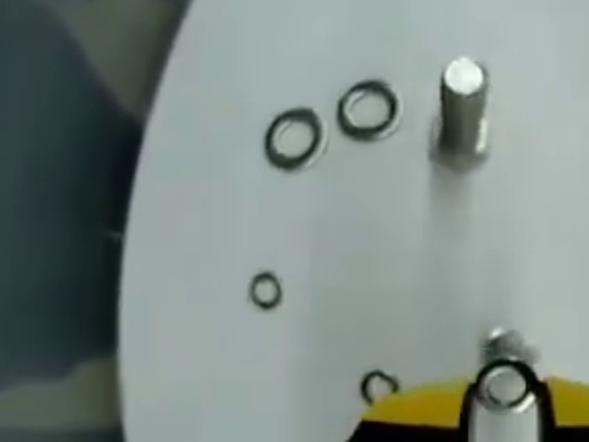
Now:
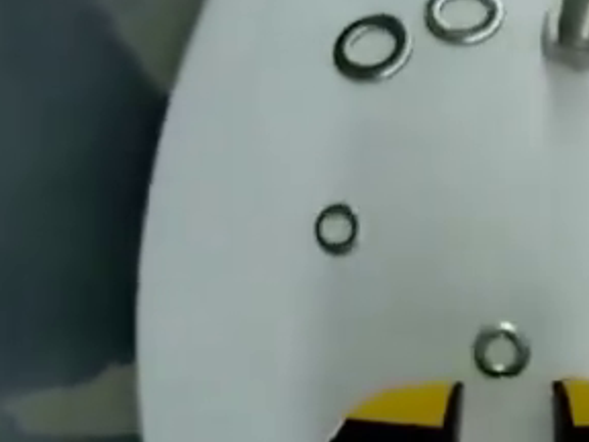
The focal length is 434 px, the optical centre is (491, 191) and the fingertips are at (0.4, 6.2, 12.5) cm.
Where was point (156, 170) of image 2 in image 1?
[128, 226]
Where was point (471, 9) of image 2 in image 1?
[376, 107]
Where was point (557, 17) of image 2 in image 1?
[438, 130]
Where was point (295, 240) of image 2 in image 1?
[235, 298]
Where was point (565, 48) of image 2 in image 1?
[446, 153]
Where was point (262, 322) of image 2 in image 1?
[216, 357]
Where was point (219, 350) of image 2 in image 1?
[185, 377]
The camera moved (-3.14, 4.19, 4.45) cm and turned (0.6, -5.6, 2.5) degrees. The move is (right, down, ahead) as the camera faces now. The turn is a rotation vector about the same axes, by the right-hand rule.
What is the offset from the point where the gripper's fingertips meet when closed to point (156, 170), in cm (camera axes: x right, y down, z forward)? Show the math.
In image 1: (128, 226)
Lens distortion: too large to triangulate
Estimated depth ≈ 16.2 cm
Right of the camera ≈ -16.0 cm
Down from the camera ≈ -1.0 cm
Offset = (right, down, depth) - fingertips = (-16.0, -1.0, 16.2) - (0.4, 6.2, 12.5) = (-16.4, -7.2, 3.7) cm
If I closed now, would that point be between the fingertips? no
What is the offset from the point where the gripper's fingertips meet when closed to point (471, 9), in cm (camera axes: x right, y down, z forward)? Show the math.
In image 1: (376, 107)
Lens distortion: too large to triangulate
Estimated depth ≈ 18.3 cm
Right of the camera ≈ -0.9 cm
Down from the camera ≈ -8.2 cm
Offset = (right, down, depth) - fingertips = (-0.9, -8.2, 18.3) - (0.4, 6.2, 12.5) = (-1.3, -14.4, 5.8) cm
If I closed now, would that point be between the fingertips? no
